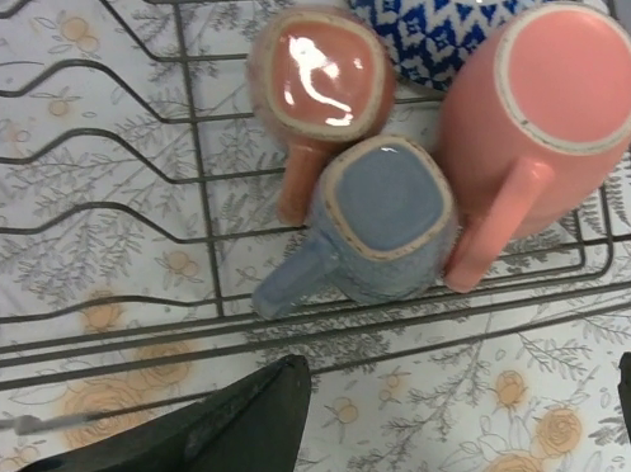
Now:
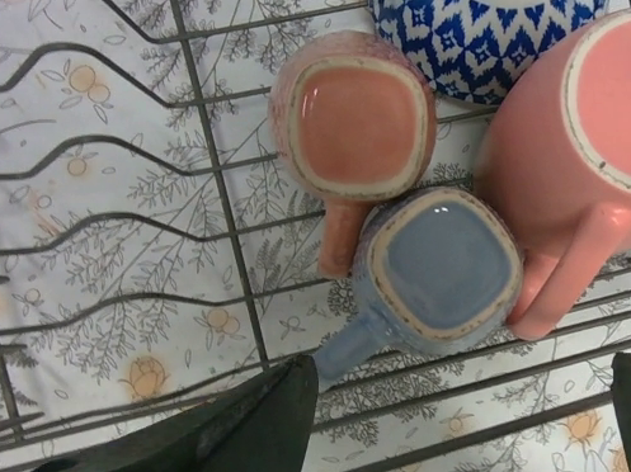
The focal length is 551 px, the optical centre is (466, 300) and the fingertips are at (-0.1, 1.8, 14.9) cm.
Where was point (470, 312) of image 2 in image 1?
[405, 238]
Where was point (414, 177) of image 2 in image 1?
[369, 125]
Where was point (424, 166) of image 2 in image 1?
[380, 123]
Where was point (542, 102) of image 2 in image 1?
[481, 71]
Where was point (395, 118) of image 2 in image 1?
[356, 71]
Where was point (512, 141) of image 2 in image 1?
[457, 109]
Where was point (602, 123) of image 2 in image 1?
[528, 89]
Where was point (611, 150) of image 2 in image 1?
[533, 112]
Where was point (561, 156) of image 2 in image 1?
[493, 117]
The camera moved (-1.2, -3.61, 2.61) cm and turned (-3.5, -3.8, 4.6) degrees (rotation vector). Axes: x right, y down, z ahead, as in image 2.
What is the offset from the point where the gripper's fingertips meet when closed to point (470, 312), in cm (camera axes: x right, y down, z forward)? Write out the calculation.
Same point in image 1: (405, 238)
Lens distortion: small
With the camera's turn undone = (405, 238) rotated by (3.5, 3.8, -4.6) degrees = (435, 208)
Shift in y = 208 - 312 = -104 px
Pixels from centre = 208 - 300 = -92 px
Depth = (focal length × move down - pixels from centre × move ahead) / shift = (551 × (-3.61) - (-92) × 2.61) / (-104) = (-1989.11 - (-240.12)) / (-104) = -1748.99 / (-104) = 16.8 cm
Right of the camera = (x - centre x) × depth / focal length = (470 - 466) × 16.8 / 551 = 0.1 cm
Down from the camera = (y - centre y) × depth / focal length = (312 - 300) × 16.8 / 551 = 0.4 cm
Offset = (right, down, depth) - fingertips = (0.1, 0.4, 16.8) - (-0.1, 1.8, 14.9) = (0.2, -1.4, 1.9) cm
Between the fingers? no
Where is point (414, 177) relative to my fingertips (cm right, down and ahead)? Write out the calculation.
Same point in image 1: (369, 125)
Lens distortion: small
With the camera's turn undone = (369, 125) rotated by (3.5, 3.8, -4.6) degrees = (389, 96)
Shift in y = 96 - 177 = -81 px
Pixels from centre = 96 - 300 = -204 px
Depth = (focal length × move down - pixels from centre × move ahead) / shift = (551 × (-3.61) - (-204) × 2.61) / (-81) = (-1989.11 - (-532.44)) / (-81) = -1456.67 / (-81) = 18.0 cm
Right of the camera = (x - centre x) × depth / focal length = (414 - 466) × 18.0 / 551 = -1.7 cm
Down from the camera = (y - centre y) × depth / focal length = (177 - 300) × 18.0 / 551 = -4.0 cm
Offset = (right, down, depth) - fingertips = (-1.7, -4.0, 18.0) - (-0.1, 1.8, 14.9) = (-1.6, -5.8, 3.1) cm
Between the fingers? no
